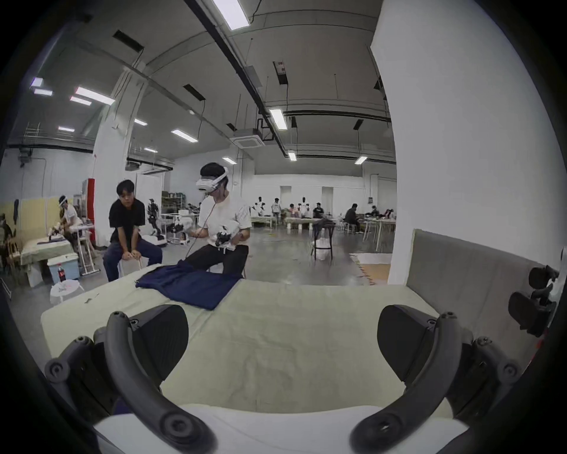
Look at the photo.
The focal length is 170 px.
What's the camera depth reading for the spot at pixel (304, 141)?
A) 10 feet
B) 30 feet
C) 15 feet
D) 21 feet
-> B
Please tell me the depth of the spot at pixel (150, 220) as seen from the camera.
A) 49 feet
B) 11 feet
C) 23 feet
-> B
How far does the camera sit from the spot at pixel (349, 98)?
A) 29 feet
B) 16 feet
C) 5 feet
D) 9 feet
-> B
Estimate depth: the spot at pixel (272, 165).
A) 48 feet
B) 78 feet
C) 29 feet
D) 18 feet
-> C
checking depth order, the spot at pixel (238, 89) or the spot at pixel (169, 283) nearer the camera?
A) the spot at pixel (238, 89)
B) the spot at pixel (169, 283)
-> B
